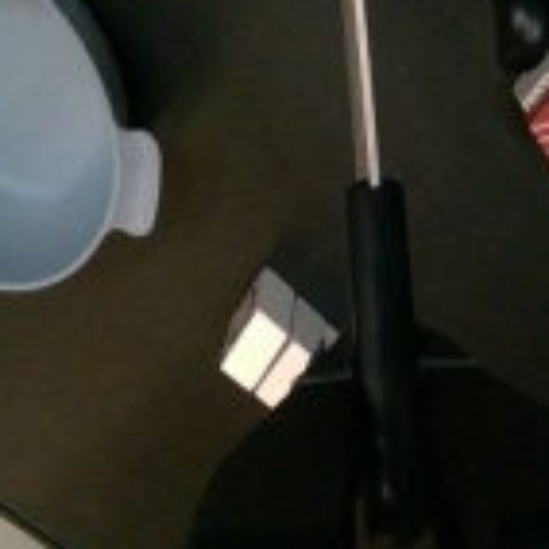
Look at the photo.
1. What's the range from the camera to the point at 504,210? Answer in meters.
0.326 meters
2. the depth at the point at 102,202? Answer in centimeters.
31.3 centimeters
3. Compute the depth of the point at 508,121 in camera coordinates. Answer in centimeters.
30.8 centimeters
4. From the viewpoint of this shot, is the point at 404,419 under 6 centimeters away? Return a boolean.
false
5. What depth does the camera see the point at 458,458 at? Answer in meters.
0.086 meters
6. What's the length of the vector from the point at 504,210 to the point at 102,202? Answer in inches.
8.4 inches
